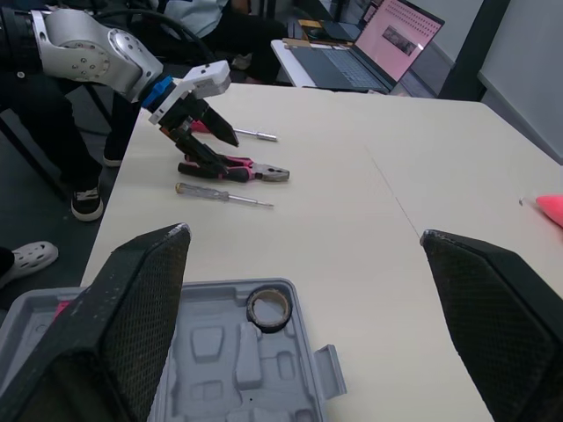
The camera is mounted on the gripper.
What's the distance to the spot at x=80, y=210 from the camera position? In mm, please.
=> Approximately 1307 millimetres
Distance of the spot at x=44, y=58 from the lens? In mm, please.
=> Approximately 335 millimetres
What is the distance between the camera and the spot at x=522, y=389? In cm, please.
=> Approximately 6.3 centimetres
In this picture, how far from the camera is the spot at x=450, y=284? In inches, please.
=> Approximately 3.5 inches
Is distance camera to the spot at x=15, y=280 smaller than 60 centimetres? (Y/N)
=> N
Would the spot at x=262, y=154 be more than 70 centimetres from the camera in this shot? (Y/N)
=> N
